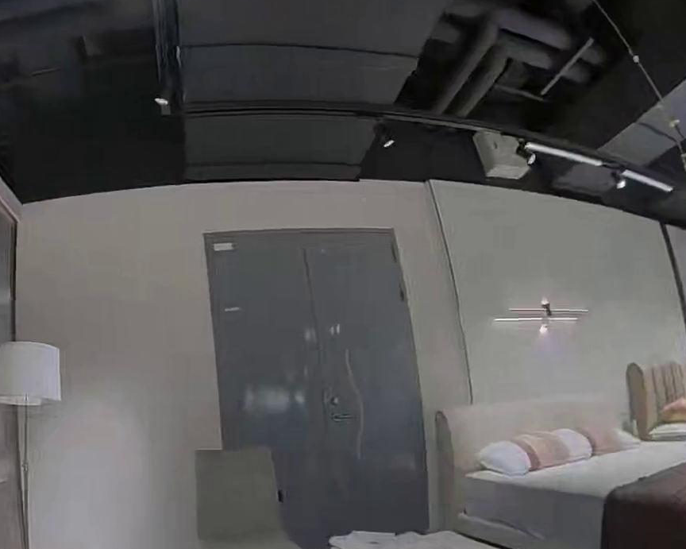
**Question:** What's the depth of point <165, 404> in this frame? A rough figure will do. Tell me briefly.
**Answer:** The camera is 2.6 m from point <165, 404>.

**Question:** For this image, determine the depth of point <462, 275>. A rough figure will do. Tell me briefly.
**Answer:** It's about 3.7 m away.

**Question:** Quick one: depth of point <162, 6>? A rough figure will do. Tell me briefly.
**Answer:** Its depth is about 1.8 m.

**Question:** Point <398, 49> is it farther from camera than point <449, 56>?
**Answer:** no

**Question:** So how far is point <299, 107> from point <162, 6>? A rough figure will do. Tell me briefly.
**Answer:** Looks like 1.1 m.

